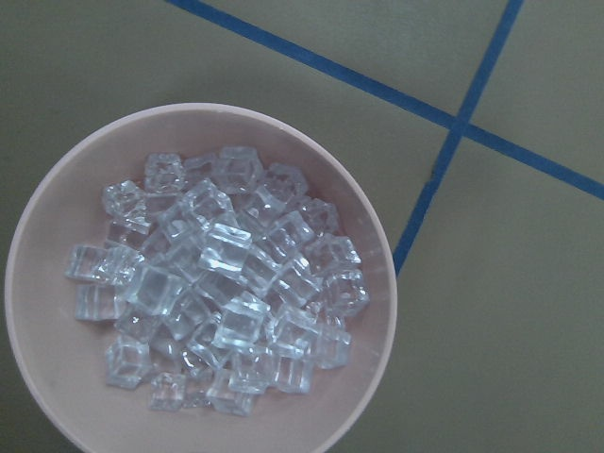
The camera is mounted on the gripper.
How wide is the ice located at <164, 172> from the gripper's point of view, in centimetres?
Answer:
Approximately 2.4 cm.
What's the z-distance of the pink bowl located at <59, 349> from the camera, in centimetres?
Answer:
Approximately 25.2 cm.
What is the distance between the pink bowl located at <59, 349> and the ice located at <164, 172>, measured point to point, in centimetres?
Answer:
It comes to 12.0 cm.
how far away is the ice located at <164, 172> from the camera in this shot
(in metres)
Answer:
I'd say 0.269 m.
